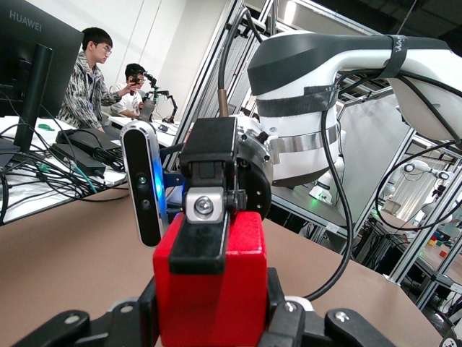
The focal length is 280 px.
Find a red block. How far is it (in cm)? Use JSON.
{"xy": [206, 310], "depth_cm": 11.7}
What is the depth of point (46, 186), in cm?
74.9
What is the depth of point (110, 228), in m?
0.704
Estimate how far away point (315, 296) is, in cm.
36.9
